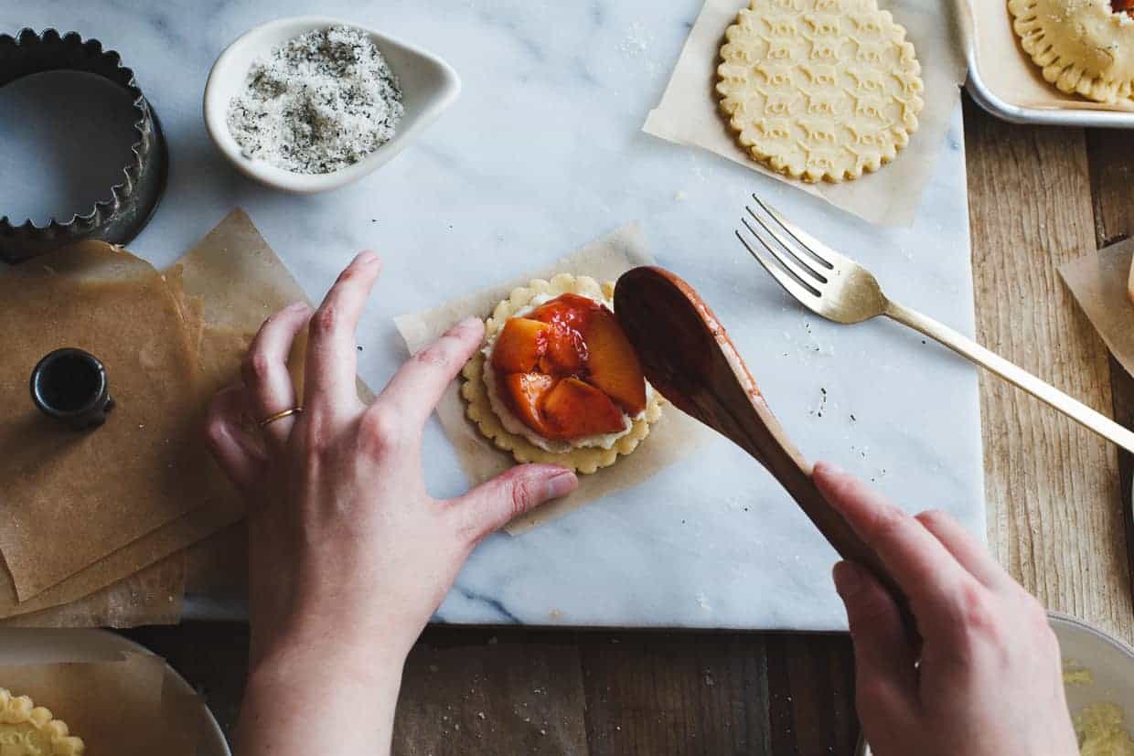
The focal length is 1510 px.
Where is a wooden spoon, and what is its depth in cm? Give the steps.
Location: (723, 393)
Endpoints: (625, 274), (911, 624)
Size in pixels = √((911 − 625)² + (624 − 274)²) = 452 px
Physical size ≈ 17.3 cm
Depth = focal length × physical size ÷ size in pixels = 1510 × 17.3 ÷ 452 = 57.8 cm
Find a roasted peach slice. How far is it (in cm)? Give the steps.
Location: (614, 362)
Endpoints: (593, 312), (636, 414)
Size in pixels = √((636 − 593)² + (414 − 312)²) = 111 px
Physical size ≈ 4.5 cm
Depth = focal length × physical size ÷ size in pixels = 1510 × 4.5 ÷ 111 = 61.2 cm
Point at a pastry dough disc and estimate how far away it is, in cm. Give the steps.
Location: (518, 441)
Endpoints: (510, 296), (583, 473)
Size in pixels = √((583 − 510)² + (473 − 296)²) = 191 px
Physical size ≈ 7.9 cm
Depth = focal length × physical size ÷ size in pixels = 1510 × 7.9 ÷ 191 = 62.5 cm
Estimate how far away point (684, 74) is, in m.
0.67
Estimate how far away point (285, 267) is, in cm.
63.2
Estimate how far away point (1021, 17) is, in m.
0.69
